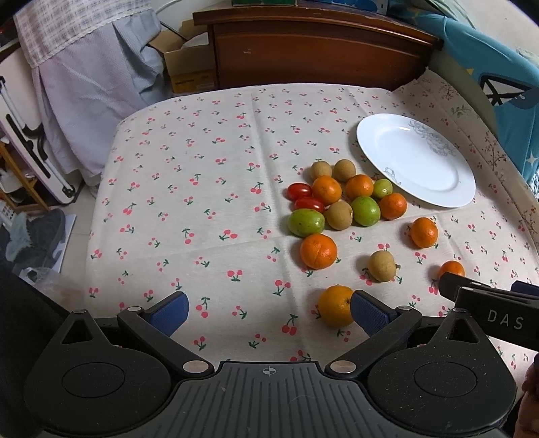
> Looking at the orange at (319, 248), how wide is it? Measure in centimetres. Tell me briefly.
Measured across, the orange at (319, 248) comes to 3.3 centimetres.
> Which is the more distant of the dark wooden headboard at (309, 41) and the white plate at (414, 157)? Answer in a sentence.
Between the dark wooden headboard at (309, 41) and the white plate at (414, 157), the one lying at greater depth is the dark wooden headboard.
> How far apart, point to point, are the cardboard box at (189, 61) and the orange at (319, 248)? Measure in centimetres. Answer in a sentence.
The cardboard box at (189, 61) and the orange at (319, 248) sit about 57.9 centimetres from each other.
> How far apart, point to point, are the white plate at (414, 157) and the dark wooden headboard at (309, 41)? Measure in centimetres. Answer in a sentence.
Going straight from the white plate at (414, 157) to the dark wooden headboard at (309, 41) covers 29.1 centimetres.
